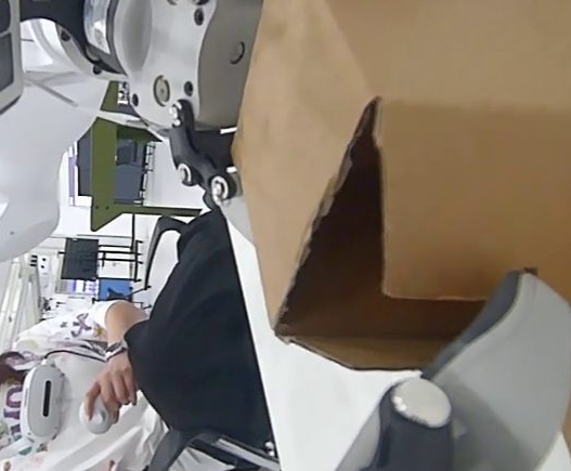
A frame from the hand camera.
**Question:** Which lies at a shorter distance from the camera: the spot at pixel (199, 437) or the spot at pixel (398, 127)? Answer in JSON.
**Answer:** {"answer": "spot at pixel (398, 127)"}

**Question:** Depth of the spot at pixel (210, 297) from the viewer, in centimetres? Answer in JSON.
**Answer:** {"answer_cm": 73.7}

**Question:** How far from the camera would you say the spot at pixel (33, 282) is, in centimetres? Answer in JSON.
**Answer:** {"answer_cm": 554.4}

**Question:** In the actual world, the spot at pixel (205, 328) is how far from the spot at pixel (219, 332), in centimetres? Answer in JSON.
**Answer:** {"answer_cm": 2.1}

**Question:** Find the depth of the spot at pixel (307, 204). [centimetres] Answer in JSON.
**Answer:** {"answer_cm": 12.2}

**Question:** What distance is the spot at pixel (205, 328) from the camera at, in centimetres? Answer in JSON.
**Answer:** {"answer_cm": 73.5}

